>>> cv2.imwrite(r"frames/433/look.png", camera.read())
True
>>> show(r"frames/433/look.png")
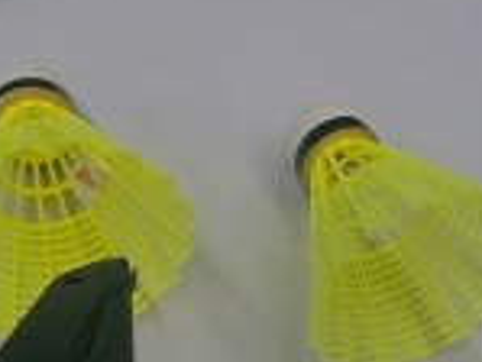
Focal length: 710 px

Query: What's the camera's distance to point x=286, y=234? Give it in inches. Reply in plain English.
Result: It's 8.7 inches away.
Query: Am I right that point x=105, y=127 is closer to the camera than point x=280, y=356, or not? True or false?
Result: False.
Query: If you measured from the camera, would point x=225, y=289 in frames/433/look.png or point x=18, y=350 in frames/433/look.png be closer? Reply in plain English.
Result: Point x=18, y=350 in frames/433/look.png is the nearer one.
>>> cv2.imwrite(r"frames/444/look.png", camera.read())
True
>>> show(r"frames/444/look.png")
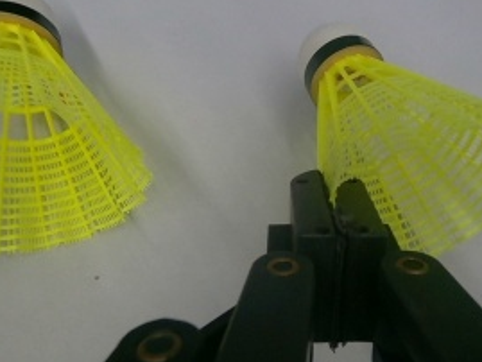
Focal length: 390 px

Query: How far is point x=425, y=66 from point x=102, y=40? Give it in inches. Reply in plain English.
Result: About 5.1 inches.
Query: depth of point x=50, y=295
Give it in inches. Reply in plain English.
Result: About 5.1 inches from the camera.
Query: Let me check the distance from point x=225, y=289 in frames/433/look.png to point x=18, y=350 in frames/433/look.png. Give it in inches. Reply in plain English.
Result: That's roughly 5.3 inches.
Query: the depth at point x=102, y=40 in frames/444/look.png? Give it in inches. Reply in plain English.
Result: Maybe 6.0 inches.
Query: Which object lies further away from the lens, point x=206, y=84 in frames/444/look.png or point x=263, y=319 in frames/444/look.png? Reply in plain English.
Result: My answer is point x=206, y=84 in frames/444/look.png.
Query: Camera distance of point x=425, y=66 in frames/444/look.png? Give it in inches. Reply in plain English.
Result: Maybe 6.1 inches.
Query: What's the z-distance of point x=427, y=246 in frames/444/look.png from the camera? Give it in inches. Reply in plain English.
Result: 4.9 inches, roughly.
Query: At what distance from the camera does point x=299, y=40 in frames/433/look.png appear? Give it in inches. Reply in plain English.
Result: That's 10.6 inches.
